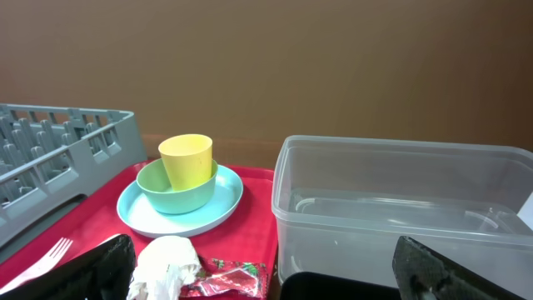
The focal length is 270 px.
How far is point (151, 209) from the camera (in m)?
0.393
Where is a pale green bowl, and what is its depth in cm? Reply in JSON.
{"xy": [171, 201], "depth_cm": 36.1}
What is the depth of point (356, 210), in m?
0.392
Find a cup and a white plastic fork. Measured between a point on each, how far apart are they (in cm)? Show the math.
Cup: pixel (186, 150), depth ≈ 39.3 cm
White plastic fork: pixel (48, 261), depth ≈ 31.0 cm
Offset in the image plane ≈ 18.7 cm
Depth offset = 39.3 - 31.0 = 8.3 cm
Total distance = √(offset in the image plane² + depth offset²) = √(18.7² + 8.3²) = 20.5 cm
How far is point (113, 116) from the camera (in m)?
0.538
